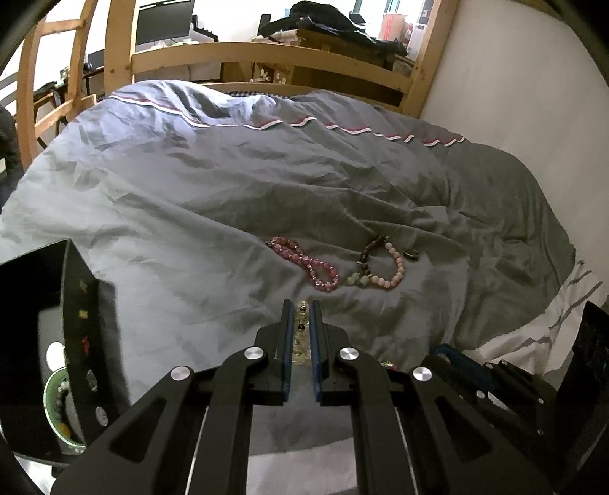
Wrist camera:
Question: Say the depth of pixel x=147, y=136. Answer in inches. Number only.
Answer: 11

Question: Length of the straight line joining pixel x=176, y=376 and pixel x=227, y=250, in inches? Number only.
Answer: 6

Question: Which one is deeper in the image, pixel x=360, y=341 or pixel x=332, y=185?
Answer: pixel x=332, y=185

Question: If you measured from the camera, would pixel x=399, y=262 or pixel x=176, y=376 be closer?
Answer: pixel x=176, y=376

